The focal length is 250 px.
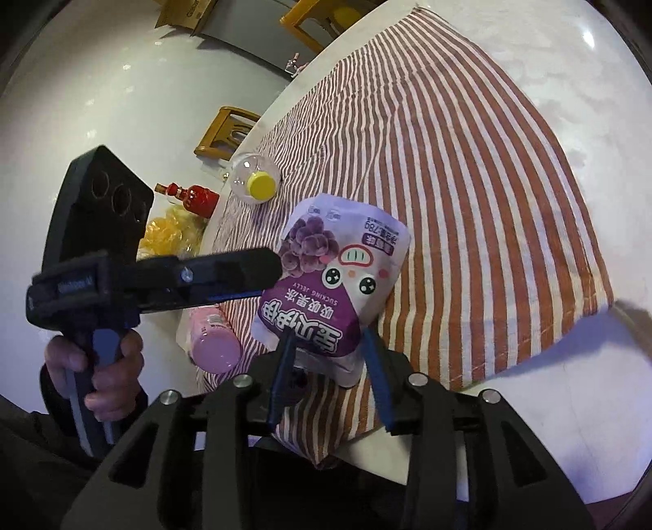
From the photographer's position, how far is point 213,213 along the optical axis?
30.29 inches

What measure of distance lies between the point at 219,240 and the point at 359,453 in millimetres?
506

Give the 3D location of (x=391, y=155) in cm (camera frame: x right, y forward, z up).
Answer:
(4.3, 16.0, 8.0)

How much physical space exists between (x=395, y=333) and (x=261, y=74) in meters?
2.105

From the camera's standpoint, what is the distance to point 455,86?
128 millimetres

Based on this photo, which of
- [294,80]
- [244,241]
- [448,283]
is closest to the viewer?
[448,283]

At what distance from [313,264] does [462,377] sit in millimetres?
91

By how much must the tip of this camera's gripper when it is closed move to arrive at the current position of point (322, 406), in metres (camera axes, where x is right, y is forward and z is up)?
(-0.006, 0.008, -0.048)

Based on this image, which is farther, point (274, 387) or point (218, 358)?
point (218, 358)

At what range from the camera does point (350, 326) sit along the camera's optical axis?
123 millimetres

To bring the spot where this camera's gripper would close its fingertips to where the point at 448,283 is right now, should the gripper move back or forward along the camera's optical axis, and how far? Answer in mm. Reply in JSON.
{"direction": "back", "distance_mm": 23}

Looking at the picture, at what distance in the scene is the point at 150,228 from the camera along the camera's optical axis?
713 mm

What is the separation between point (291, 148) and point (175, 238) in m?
0.609

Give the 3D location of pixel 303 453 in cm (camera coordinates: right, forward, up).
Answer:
(-1.8, 13.5, -12.3)

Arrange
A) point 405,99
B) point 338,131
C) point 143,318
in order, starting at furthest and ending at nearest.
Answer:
point 143,318 → point 338,131 → point 405,99

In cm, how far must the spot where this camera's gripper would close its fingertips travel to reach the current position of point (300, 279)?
3.6

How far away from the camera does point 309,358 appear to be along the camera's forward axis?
0.434ft

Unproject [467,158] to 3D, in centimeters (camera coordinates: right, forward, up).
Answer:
(7.6, 11.3, 6.1)

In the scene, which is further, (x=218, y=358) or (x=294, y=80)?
(x=294, y=80)

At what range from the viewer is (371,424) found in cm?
11.1

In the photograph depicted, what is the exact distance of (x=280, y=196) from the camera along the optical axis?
29.8 centimetres

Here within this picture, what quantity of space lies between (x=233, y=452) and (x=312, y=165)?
10.36 inches

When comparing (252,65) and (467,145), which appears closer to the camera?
(467,145)

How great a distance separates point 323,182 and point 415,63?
0.526ft

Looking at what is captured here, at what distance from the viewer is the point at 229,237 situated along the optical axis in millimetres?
432

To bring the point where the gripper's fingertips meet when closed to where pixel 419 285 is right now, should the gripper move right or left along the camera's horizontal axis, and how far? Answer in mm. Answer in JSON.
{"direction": "right", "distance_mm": 43}

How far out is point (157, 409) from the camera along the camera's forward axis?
0.058 meters
